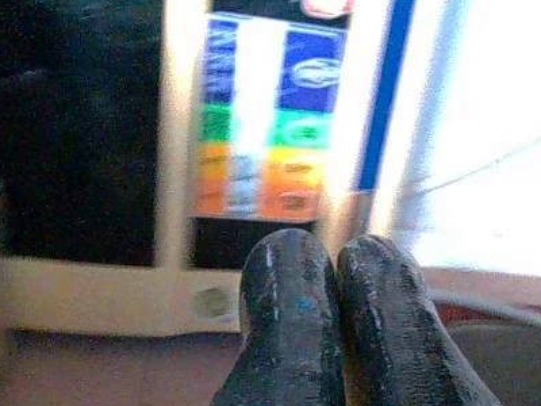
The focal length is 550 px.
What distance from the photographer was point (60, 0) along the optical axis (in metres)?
0.245

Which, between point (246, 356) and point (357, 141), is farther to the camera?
point (357, 141)

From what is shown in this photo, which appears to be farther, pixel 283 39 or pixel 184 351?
pixel 184 351

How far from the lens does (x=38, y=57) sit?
0.825 feet

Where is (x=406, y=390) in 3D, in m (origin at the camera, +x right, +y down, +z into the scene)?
(0.015, 0.021, 0.059)

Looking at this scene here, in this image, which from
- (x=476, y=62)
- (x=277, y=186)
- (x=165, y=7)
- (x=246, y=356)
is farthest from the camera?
(x=476, y=62)

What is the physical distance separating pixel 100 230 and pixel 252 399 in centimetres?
23.6

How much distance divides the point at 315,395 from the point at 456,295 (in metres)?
0.413

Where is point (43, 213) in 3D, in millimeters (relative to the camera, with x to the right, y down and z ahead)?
(-112, 6, 273)

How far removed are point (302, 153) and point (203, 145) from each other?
50 mm

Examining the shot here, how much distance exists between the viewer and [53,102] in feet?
0.845

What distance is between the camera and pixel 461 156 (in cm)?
47.5

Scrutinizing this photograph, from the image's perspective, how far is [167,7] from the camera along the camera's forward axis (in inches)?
9.84

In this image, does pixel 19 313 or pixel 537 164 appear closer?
pixel 19 313

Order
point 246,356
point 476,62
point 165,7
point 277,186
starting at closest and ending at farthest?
point 246,356, point 165,7, point 277,186, point 476,62

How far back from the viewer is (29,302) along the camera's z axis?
28.9 cm

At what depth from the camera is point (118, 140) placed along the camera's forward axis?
0.873ft

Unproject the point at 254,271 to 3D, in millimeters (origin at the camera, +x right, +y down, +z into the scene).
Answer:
(-3, 11, 88)

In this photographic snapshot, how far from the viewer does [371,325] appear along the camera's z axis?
69 millimetres

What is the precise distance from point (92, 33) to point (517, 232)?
0.422 metres

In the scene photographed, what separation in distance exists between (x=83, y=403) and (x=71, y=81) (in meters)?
0.158

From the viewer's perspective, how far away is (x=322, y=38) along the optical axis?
26.5 centimetres

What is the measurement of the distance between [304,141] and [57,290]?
0.151m
